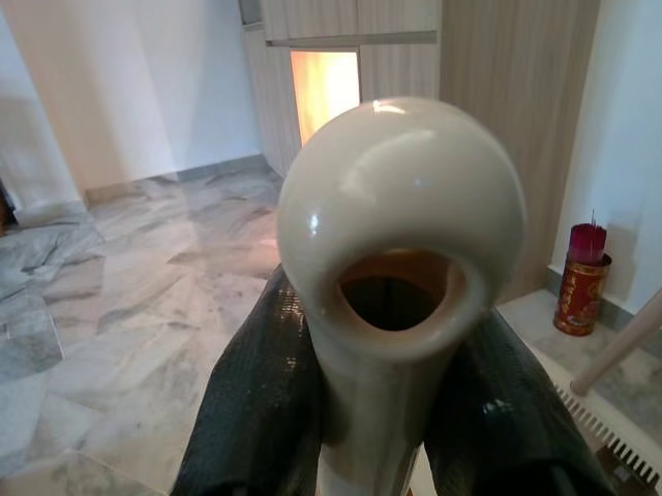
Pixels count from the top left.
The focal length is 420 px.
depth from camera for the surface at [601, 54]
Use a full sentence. From the look of it, the surface at [601, 54] is 997 millimetres from the camera.
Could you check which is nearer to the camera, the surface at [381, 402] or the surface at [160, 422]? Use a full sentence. Measured from the camera, the closer of the surface at [381, 402] and the surface at [160, 422] is the surface at [381, 402].
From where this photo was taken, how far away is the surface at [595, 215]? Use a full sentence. The distance between the lens and the surface at [595, 215] is 1111 millimetres.
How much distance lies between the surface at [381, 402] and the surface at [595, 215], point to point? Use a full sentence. The actual distance between the surface at [381, 402] and the surface at [595, 215] is close to 1255 millimetres.
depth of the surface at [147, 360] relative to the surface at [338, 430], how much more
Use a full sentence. Depth-wise, the surface at [147, 360] exceeds the surface at [338, 430] by 1122 millimetres.
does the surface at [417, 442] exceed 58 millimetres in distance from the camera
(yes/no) yes
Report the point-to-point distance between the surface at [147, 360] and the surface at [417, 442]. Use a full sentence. Between the surface at [147, 360] and the surface at [417, 442], the distance is 1279 millimetres.
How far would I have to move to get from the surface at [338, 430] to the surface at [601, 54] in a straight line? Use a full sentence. From the surface at [338, 430] to the surface at [601, 54] it is 1222 millimetres.
